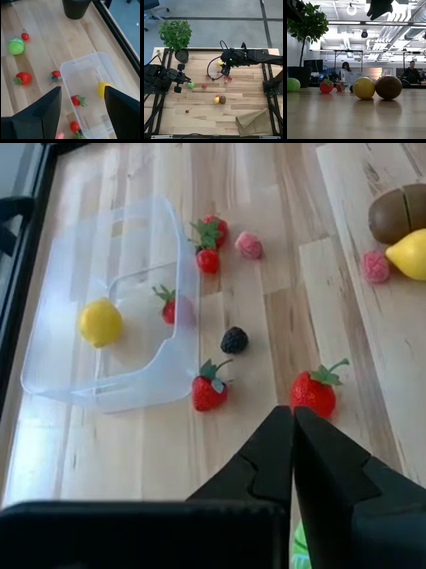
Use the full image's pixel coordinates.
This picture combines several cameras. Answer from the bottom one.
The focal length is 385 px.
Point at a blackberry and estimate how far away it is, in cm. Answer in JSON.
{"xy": [234, 340], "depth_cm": 35.0}
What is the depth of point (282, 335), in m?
0.354
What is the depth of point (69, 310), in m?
0.453
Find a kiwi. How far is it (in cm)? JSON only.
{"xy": [407, 212], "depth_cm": 32.8}
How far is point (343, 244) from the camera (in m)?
0.378
